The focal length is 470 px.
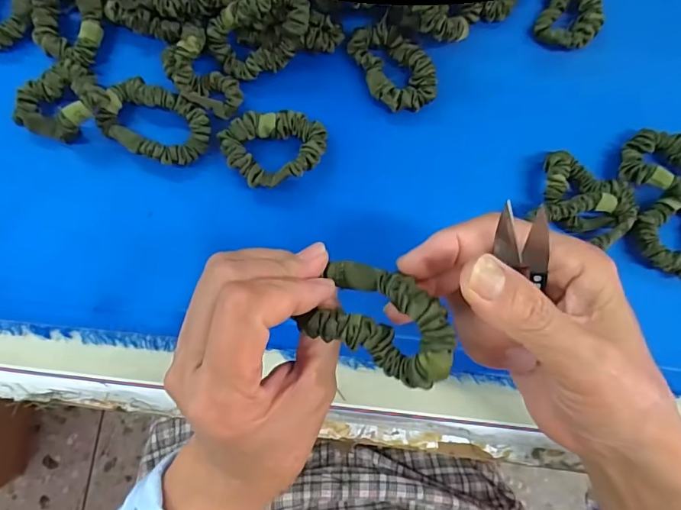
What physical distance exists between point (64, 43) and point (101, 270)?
0.154 meters

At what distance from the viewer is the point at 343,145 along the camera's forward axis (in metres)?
0.336

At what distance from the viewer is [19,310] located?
30.6 cm

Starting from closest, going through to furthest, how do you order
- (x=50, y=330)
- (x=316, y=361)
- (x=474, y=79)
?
(x=316, y=361)
(x=50, y=330)
(x=474, y=79)

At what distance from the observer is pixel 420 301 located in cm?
18.6

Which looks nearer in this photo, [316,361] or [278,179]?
[316,361]

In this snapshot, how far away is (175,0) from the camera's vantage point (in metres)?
0.308

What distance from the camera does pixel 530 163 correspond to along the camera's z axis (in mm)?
351

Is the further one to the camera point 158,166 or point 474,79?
point 474,79

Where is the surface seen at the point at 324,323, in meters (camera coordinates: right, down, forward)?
(-0.007, 0.029, 0.198)

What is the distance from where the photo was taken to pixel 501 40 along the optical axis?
348 millimetres

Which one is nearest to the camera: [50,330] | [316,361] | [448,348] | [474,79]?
[448,348]

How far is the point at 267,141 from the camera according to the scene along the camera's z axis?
0.323 m

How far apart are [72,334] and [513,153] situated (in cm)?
33.3

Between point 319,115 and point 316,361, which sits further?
point 319,115

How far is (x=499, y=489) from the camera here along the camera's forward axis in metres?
0.433

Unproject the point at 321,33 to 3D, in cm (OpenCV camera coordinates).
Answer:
(-1.3, -15.4, 32.5)

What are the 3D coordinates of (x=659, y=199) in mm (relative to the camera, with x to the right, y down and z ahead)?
(227, -39, 334)

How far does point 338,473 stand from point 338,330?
231 mm

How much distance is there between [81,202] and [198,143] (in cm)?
9.1

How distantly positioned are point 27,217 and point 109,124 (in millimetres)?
86

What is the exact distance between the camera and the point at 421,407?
31.3cm
